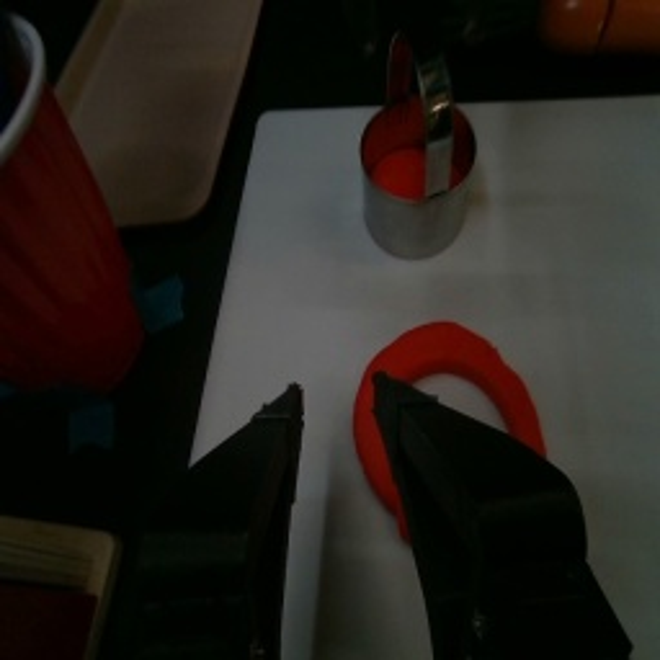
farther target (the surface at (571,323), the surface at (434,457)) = The surface at (571,323).
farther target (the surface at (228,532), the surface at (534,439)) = The surface at (534,439).
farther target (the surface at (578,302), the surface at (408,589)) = The surface at (578,302).
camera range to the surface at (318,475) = 187 mm.
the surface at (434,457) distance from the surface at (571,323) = 149 mm.
